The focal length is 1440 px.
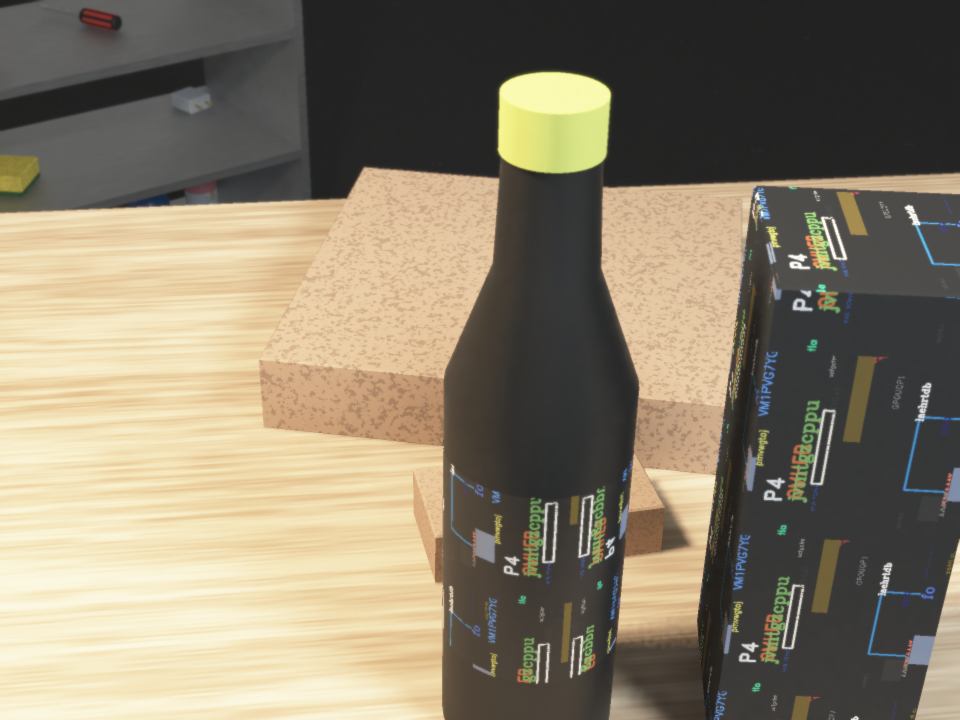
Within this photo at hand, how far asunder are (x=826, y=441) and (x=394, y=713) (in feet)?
0.61

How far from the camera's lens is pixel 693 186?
888mm

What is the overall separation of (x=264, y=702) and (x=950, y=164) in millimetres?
2269

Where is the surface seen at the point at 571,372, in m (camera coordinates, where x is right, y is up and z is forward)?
(0.026, -0.004, 0.413)

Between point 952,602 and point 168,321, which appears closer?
point 952,602

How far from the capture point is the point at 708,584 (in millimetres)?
521

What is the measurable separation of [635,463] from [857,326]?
0.21 m

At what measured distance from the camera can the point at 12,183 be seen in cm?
191.3

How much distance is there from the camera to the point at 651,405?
24.37 inches

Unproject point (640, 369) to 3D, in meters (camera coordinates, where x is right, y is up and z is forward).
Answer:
(0.071, -0.004, 0.636)

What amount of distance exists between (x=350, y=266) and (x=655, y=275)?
0.15m

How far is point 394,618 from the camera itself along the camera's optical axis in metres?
0.55

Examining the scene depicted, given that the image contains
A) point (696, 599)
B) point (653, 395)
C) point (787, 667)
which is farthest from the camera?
point (653, 395)

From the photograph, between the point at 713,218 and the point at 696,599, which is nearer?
the point at 696,599

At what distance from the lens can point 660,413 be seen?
2.035ft

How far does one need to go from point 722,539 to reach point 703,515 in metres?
0.12

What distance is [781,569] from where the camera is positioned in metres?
0.45

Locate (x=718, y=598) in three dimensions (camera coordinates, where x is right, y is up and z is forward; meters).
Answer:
(0.081, -0.081, 0.491)

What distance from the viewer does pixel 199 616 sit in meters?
0.55

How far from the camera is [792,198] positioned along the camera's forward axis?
17.58 inches

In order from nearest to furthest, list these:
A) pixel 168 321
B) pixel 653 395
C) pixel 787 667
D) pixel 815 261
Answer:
pixel 815 261
pixel 787 667
pixel 653 395
pixel 168 321

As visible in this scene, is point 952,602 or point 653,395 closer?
point 952,602

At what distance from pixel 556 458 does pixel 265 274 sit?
1.294 feet
